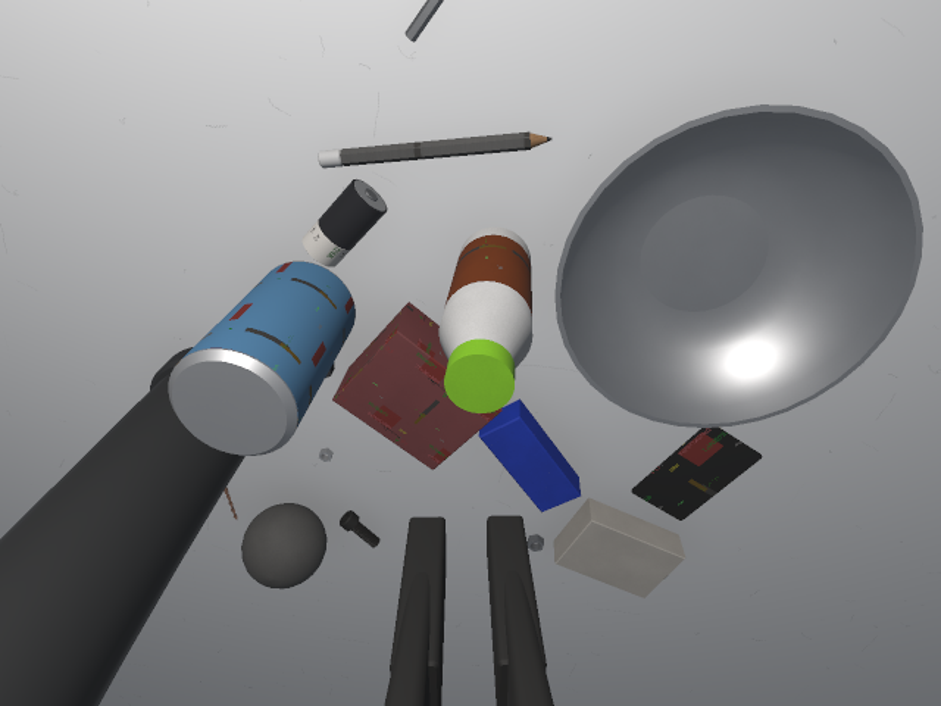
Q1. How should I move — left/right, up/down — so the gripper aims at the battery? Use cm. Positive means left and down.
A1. (+6.8, -3.1)

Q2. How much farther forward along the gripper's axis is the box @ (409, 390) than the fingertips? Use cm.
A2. 23.6

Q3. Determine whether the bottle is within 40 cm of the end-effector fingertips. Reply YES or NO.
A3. YES

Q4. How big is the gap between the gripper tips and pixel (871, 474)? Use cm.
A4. 42.8

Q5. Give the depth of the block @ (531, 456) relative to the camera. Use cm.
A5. 40.9

